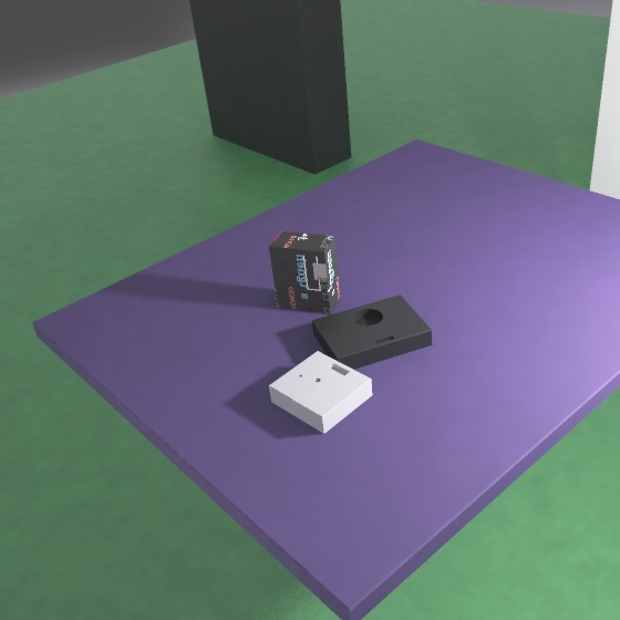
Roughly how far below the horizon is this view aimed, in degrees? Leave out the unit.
34
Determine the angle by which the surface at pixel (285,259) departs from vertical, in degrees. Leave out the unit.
0
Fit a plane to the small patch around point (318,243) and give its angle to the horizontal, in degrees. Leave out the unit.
0
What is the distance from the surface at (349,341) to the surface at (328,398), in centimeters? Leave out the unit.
11.5
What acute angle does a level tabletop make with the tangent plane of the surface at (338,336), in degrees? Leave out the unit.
0
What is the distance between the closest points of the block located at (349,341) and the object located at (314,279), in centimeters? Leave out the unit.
3.4
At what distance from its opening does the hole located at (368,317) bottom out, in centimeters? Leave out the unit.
1.3
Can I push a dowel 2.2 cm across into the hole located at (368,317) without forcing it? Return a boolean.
True
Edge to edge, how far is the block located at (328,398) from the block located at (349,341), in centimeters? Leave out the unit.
0.5
